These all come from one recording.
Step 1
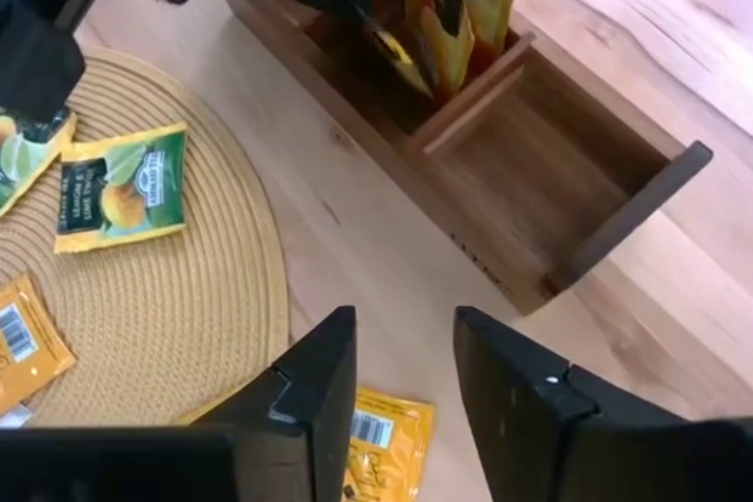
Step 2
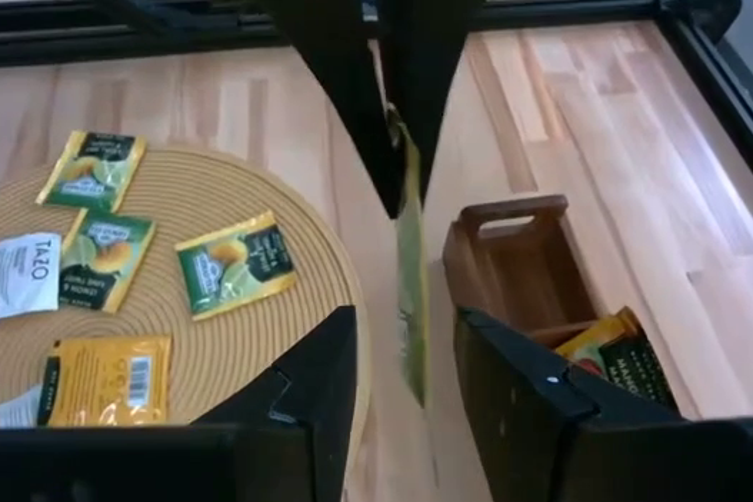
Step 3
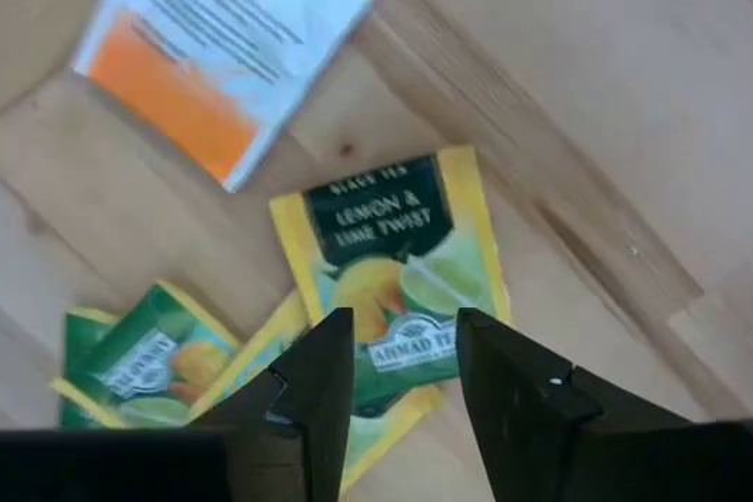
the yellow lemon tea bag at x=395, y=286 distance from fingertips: 4.2cm
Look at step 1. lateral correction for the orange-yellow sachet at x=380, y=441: 0.6cm to the left
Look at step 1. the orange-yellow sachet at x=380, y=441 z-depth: 20.4cm
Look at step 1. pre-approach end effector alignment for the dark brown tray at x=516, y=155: 5.9cm to the right, then 2.2cm up
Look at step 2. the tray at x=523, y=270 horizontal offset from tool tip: 9.9cm to the right
